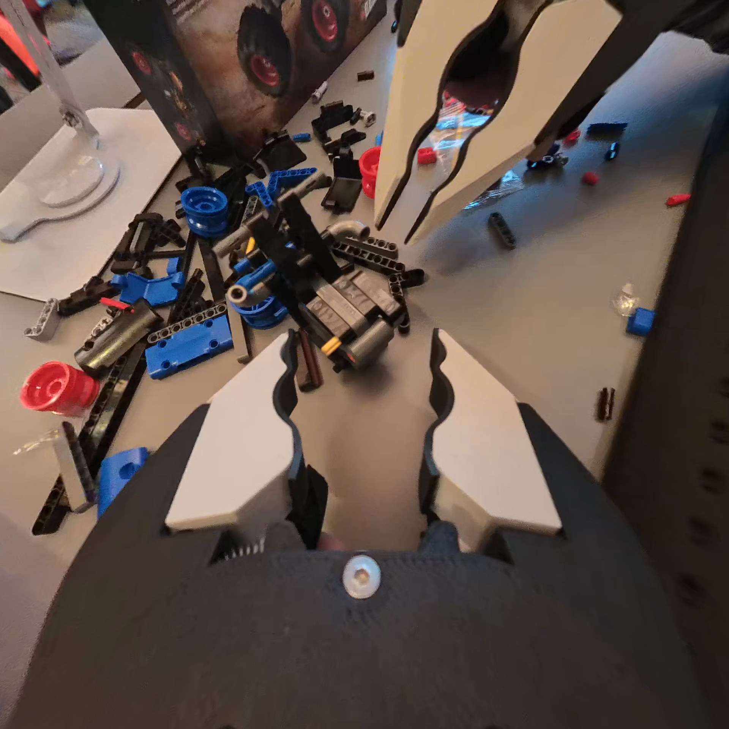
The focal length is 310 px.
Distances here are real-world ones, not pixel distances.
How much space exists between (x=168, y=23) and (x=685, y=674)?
326mm

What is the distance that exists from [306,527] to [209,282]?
170mm

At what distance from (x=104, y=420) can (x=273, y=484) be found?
0.580 ft

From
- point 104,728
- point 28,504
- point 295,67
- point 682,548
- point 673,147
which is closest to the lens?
point 104,728

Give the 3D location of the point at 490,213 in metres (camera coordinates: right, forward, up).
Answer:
(0.088, 0.212, 0.105)

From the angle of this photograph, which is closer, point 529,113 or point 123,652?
point 123,652

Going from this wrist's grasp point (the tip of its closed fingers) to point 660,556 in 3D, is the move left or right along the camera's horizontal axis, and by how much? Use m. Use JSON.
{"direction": "right", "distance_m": 0.112}

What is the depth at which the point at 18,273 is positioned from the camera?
24.6cm

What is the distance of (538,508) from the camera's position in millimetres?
63

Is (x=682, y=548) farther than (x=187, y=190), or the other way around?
(x=187, y=190)

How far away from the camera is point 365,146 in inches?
10.09

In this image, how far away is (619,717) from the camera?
0.120 feet

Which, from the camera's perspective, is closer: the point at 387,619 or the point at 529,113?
the point at 387,619

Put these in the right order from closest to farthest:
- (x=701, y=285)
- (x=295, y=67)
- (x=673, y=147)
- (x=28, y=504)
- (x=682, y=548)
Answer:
(x=682, y=548), (x=701, y=285), (x=28, y=504), (x=673, y=147), (x=295, y=67)

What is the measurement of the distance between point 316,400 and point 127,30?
0.876 feet

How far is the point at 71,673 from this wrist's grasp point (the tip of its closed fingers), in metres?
0.13

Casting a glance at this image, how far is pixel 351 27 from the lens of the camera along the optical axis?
0.974 feet

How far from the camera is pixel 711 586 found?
0.11 m

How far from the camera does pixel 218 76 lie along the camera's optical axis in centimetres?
21.5

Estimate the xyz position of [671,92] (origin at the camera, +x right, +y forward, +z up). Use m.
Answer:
(0.233, 0.232, 0.206)

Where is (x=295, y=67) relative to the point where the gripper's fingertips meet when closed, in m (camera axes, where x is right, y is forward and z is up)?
(-0.060, 0.112, 0.241)

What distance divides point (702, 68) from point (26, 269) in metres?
0.56

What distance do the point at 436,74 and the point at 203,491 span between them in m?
0.16

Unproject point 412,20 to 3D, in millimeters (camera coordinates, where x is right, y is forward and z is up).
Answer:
(18, 114, 129)

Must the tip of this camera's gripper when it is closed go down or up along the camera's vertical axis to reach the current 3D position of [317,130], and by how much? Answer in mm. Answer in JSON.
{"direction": "up", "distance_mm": 183}

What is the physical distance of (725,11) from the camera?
16.7 cm

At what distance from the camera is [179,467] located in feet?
0.23
